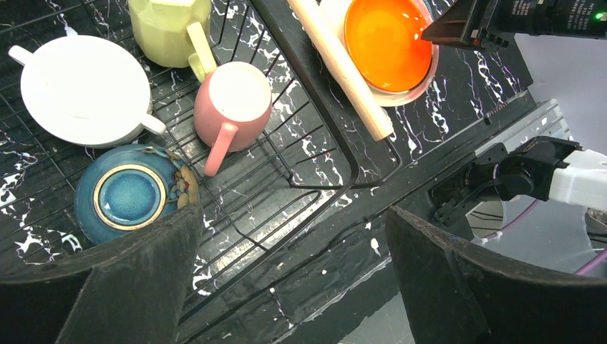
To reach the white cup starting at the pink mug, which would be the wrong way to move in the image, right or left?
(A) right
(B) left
A
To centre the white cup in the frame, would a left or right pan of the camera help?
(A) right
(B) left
B
